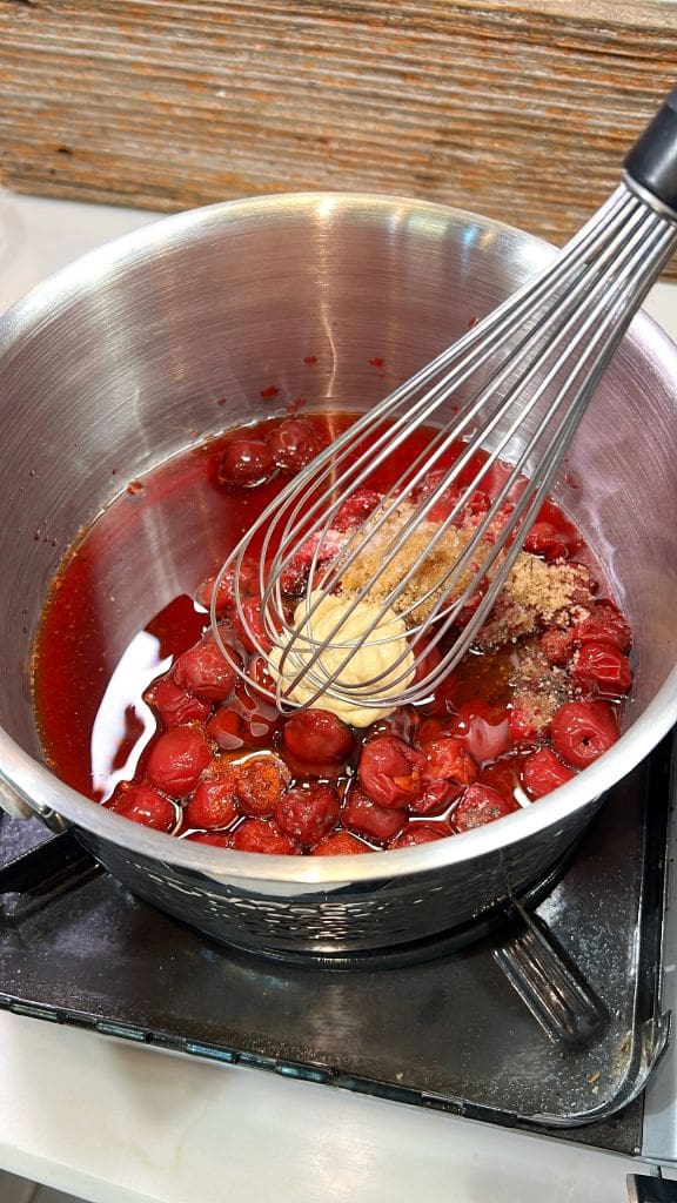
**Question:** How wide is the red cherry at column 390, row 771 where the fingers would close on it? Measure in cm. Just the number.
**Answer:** 2.1

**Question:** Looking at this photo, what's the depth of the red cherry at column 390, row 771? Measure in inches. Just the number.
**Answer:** 18.2

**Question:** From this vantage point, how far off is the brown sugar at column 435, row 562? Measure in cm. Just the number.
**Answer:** 52.1

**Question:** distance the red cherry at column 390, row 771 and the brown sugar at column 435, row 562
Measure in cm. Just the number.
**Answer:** 8.7

